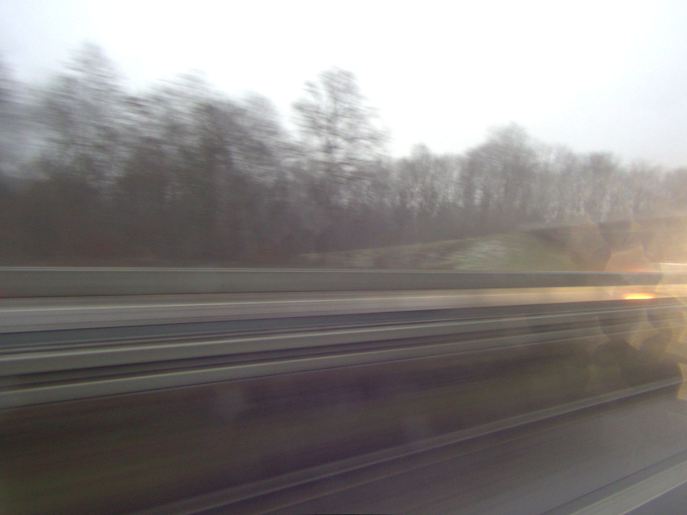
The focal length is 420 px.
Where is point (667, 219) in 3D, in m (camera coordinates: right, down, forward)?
(29.54, -3.33, 38.03)

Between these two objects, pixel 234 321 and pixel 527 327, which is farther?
pixel 527 327

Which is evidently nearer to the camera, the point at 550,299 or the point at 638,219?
the point at 550,299

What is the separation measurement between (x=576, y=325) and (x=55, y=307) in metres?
5.74

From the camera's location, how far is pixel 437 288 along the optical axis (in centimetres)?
461

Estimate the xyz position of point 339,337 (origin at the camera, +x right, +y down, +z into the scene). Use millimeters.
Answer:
(-31, 693, 3783)

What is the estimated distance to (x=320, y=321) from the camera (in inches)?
177

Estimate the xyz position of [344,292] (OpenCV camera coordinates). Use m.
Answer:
(0.01, 0.32, 4.01)

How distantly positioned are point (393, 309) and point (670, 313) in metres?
5.20

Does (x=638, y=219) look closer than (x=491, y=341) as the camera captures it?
No

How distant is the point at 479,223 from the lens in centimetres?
4185

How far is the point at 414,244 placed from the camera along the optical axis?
207ft

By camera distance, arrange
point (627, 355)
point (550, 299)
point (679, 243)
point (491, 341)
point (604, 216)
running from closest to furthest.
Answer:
1. point (491, 341)
2. point (627, 355)
3. point (550, 299)
4. point (679, 243)
5. point (604, 216)

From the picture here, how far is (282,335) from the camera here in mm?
3496

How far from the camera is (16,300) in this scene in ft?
9.30

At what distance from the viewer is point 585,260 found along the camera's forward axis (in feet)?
141

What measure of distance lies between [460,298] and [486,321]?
0.37 metres

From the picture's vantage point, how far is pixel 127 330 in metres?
3.69

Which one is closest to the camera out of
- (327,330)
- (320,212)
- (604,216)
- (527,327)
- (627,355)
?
(327,330)

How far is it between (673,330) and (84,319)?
372 inches

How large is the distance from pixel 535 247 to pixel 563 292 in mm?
44130

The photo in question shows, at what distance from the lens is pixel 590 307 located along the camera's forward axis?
6.26 meters

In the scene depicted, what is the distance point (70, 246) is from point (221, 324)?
1298mm
